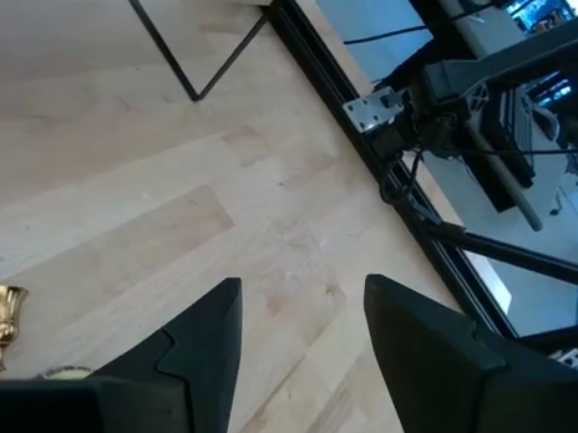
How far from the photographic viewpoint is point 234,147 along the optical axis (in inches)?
17.34

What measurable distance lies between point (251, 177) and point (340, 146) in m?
0.197

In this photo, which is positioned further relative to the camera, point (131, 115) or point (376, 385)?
point (376, 385)

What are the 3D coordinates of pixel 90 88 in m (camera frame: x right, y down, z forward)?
(-0.178, -0.114, 0.349)

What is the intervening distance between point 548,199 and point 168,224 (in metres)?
0.885

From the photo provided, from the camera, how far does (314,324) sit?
41.0cm

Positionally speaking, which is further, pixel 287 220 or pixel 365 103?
pixel 365 103

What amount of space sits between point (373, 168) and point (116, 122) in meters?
0.381

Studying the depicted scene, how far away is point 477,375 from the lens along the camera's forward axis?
6.0 centimetres

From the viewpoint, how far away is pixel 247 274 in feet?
1.245

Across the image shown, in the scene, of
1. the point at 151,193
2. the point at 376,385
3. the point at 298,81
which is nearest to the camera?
the point at 151,193

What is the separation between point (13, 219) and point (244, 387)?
216mm

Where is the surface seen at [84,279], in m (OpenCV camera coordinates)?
(-0.147, 0.045, 0.279)

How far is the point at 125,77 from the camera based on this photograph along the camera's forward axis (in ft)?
1.247

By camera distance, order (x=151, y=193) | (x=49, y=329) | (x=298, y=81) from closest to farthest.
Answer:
(x=49, y=329) < (x=151, y=193) < (x=298, y=81)

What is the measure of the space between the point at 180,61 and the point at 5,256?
28.2 centimetres

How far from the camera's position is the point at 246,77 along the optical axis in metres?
0.509

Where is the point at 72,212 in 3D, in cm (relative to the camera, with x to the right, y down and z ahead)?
(-16.3, -0.3, 29.3)

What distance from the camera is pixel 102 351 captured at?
0.268 metres

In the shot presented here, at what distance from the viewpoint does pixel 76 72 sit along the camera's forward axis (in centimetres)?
34.6

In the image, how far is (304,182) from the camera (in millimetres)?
497

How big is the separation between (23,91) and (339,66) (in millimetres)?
465

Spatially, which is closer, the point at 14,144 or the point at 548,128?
the point at 14,144
